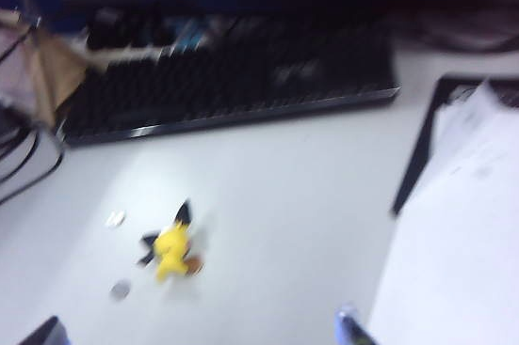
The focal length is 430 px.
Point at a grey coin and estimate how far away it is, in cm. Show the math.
Location: (120, 290)
Opposite edges: (113, 297), (129, 281)
Apparent span = sqrt((129 - 113)^2 + (297 - 281)^2) = 23 px
Real span: about 2.1 cm
Depth = focal length * real span / apparent span = 430 * 2.1 / 23 = 39.3 cm
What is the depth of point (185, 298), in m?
0.393
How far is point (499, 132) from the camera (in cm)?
42.2
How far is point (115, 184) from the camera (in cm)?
51.8
